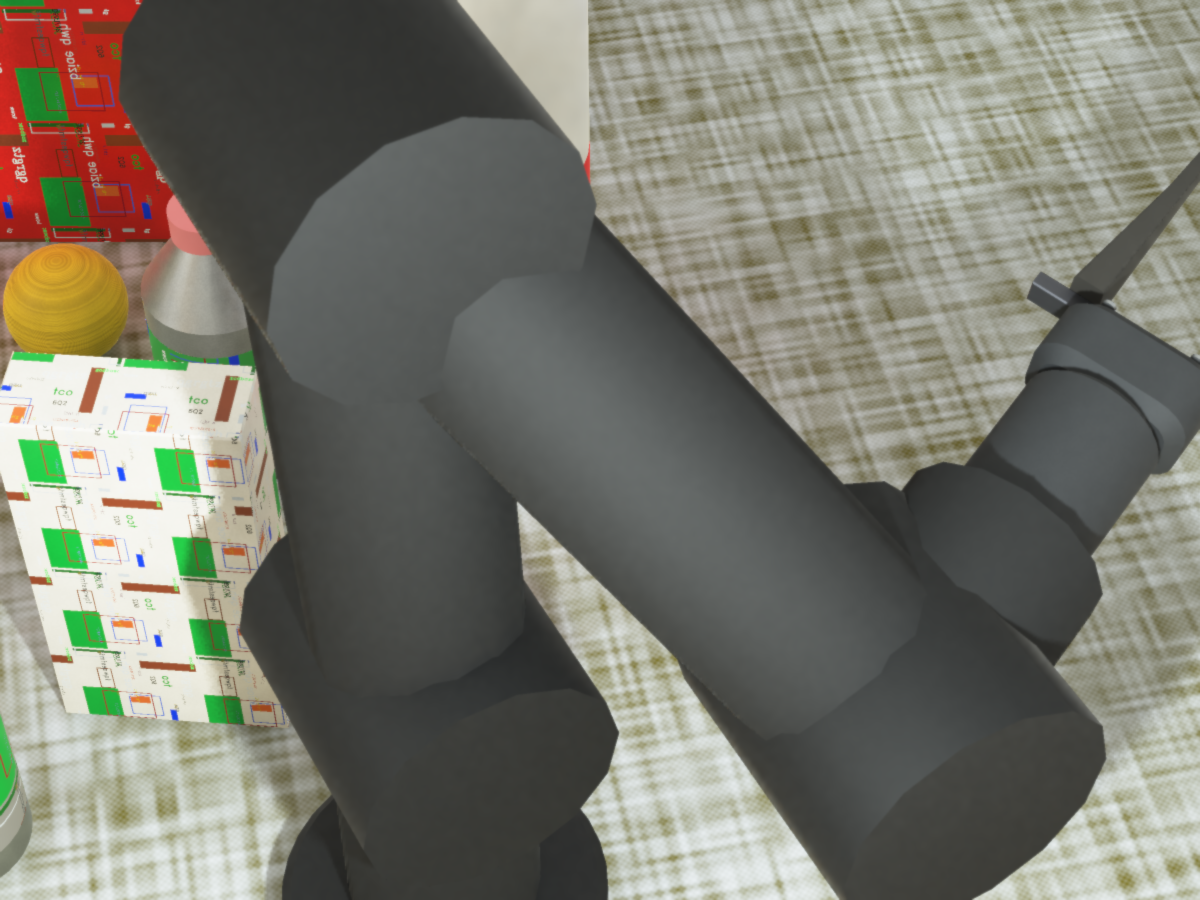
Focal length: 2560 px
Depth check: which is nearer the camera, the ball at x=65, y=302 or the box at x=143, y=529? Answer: The box.
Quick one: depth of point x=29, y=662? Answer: 42.4 in.
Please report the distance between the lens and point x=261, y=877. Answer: 39.6 in.
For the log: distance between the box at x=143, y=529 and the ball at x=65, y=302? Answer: 8.7 in.
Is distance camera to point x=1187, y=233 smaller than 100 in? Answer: Yes.
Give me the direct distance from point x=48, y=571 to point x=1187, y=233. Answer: 23.0 in.
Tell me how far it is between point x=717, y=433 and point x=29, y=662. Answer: 18.3 in.
